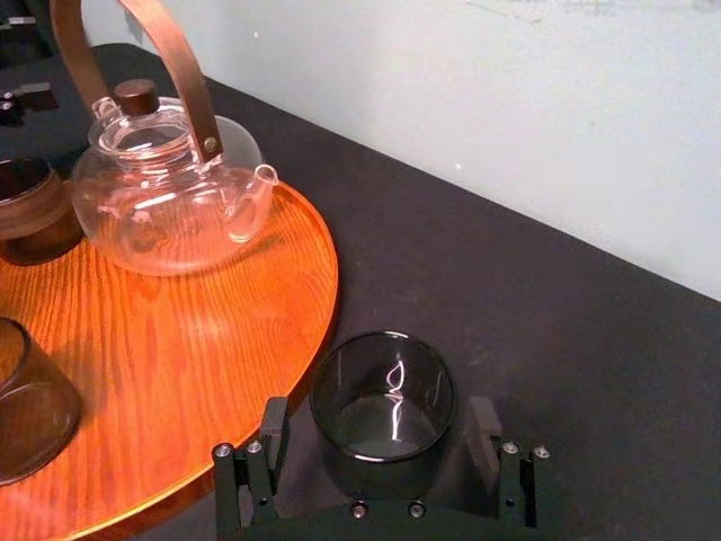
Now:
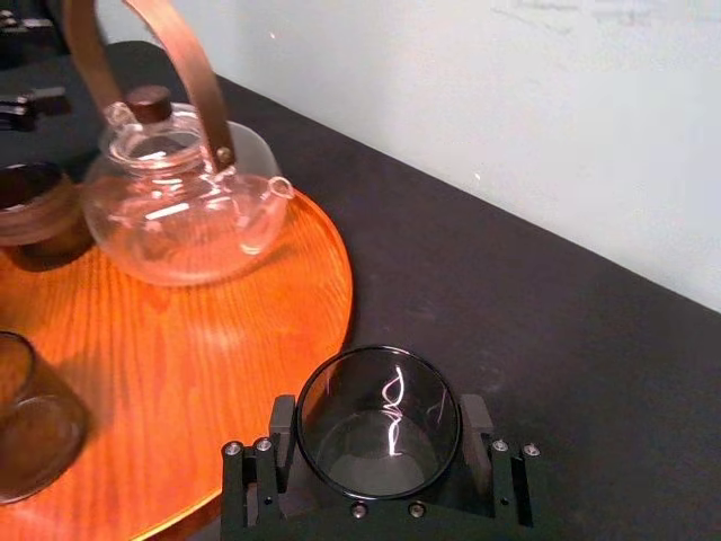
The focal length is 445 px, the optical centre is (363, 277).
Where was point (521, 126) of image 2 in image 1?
[498, 116]
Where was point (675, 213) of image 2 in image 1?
[644, 195]
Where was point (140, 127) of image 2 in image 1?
[126, 121]
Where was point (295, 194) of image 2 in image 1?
[281, 184]
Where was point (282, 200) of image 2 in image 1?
[267, 187]
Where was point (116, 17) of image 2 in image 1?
[99, 20]
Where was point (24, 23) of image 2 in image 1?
[9, 21]
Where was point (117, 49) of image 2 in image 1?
[101, 49]
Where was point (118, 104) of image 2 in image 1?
[105, 99]
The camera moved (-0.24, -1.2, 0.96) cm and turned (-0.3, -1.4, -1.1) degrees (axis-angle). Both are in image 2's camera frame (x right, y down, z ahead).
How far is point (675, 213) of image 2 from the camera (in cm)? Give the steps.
In image 1: (644, 195)
Lens distortion: small
Corrected for the turn = (644, 195) rotated by (0.3, 1.4, 1.1) degrees = (661, 197)
Disparity in y = 197 − 213 = -16 px
Pixels from centre = 197 − 277 = -80 px
Depth = (focal length × move down − pixels from centre × move ahead) / disparity = (445 × (-1.2) − (-80) × 0.96) / (-16) = (-534 − (-76.8)) / (-16) = -457.2 / (-16) = 28.6 cm
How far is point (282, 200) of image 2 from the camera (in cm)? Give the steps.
In image 1: (267, 187)
Lens distortion: small
Corrected for the turn = (267, 187) rotated by (0.3, 1.4, 1.1) degrees = (280, 183)
Disparity in y = 183 − 200 = -17 px
Pixels from centre = 183 − 277 = -94 px
Depth = (focal length × move down − pixels from centre × move ahead) / disparity = (445 × (-1.2) − (-94) × 0.96) / (-17) = (-534 − (-90.24)) / (-17) = -443.76 / (-17) = 26.1 cm
